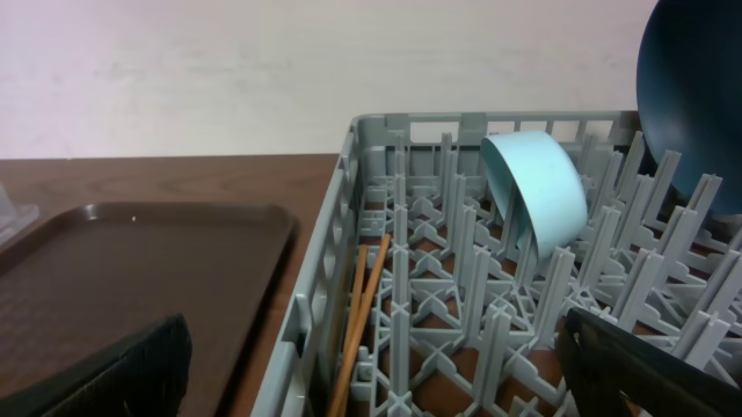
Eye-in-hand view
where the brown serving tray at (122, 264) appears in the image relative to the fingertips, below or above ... above
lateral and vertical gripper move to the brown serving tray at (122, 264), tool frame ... left: 0.26 metres and down: 0.14 metres
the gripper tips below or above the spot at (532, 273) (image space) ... below
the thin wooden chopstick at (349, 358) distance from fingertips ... 0.17 metres
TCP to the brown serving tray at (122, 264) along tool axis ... 0.25 metres
